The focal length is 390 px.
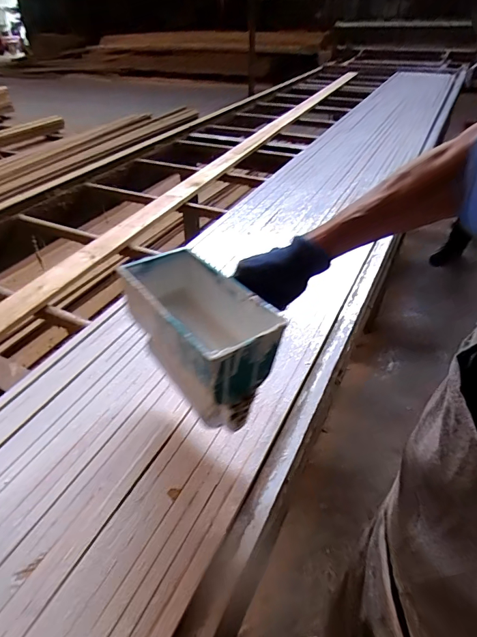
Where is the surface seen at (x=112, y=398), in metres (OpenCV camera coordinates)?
(-0.189, 0.119, 0.558)

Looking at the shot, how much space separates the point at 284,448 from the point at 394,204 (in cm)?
32.2

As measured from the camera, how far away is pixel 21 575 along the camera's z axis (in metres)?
0.37

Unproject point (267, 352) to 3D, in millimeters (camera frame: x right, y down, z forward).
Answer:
(27, 36, 399)

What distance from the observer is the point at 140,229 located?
1059mm

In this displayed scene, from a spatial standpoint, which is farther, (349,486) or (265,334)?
(349,486)

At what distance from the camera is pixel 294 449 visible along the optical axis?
50.9 centimetres

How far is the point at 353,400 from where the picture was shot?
1.65m

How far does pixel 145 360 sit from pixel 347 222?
0.36m

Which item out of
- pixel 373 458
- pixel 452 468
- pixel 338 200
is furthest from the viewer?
pixel 373 458

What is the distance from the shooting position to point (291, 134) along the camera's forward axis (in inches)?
76.38

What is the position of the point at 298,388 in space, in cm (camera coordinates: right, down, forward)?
(8.7, 10.6, 58.4)

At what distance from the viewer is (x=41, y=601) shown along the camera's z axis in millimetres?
352

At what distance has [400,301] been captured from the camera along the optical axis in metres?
2.29

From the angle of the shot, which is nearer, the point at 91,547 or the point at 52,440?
the point at 91,547

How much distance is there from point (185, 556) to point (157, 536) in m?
0.04

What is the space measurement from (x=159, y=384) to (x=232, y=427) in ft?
0.56

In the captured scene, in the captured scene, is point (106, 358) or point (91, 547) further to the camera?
point (106, 358)

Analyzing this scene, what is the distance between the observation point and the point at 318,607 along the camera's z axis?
3.525 ft

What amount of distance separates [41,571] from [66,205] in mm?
1259

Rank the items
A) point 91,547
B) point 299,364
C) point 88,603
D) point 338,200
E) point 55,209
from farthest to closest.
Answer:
1. point 55,209
2. point 338,200
3. point 299,364
4. point 91,547
5. point 88,603

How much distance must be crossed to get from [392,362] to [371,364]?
9.4cm

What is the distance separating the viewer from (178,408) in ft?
1.77
